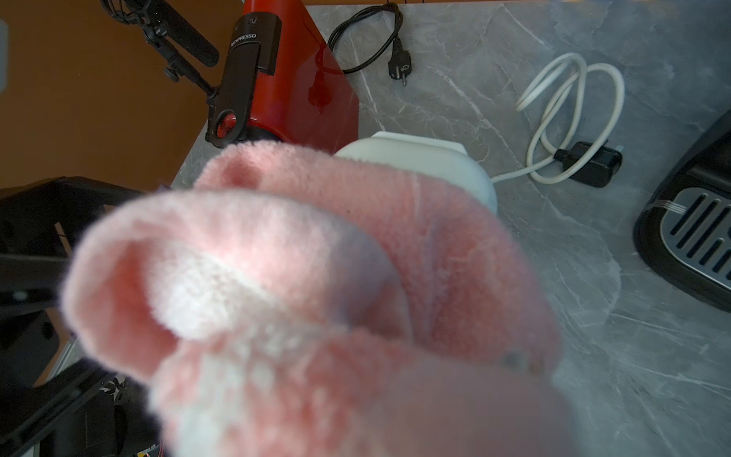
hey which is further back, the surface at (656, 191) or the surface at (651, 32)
The surface at (651, 32) is further away.
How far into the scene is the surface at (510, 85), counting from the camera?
The depth is 39.6 cm.
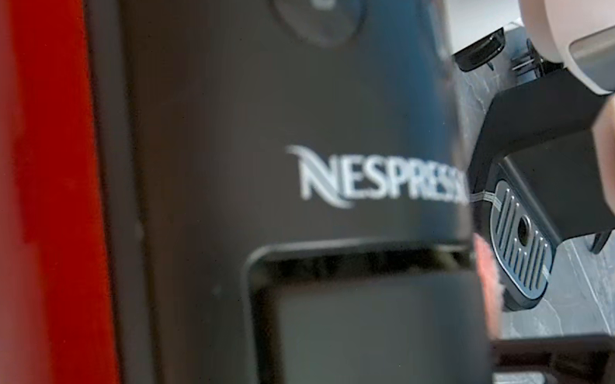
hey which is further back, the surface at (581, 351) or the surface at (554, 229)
The surface at (554, 229) is further away.
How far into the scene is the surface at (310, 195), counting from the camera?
The depth is 6.2 cm.
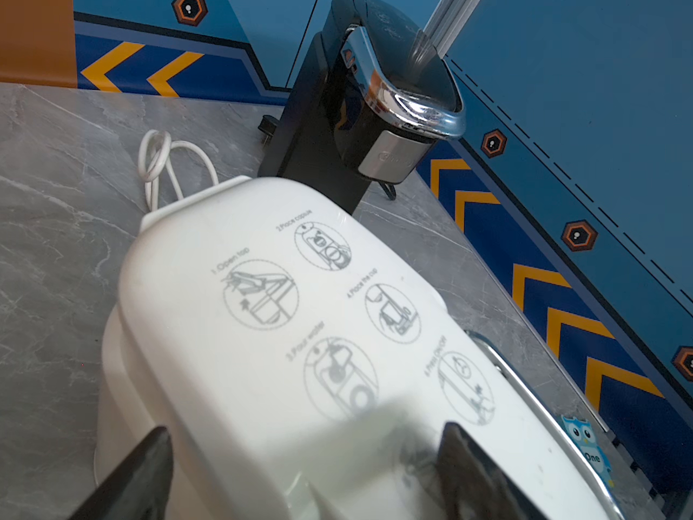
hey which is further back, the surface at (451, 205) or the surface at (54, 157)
The surface at (451, 205) is further away.
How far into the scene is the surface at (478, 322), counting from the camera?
The depth is 53.6 cm.
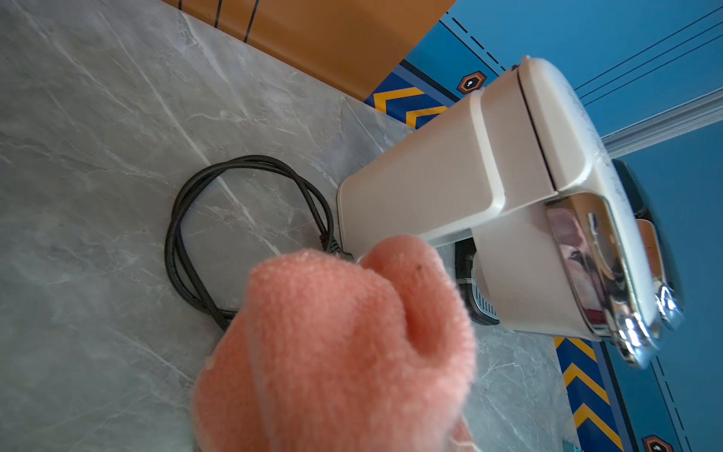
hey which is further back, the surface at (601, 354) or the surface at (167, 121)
The surface at (601, 354) is further away.
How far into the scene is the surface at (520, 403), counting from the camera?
The depth is 45.5 cm.
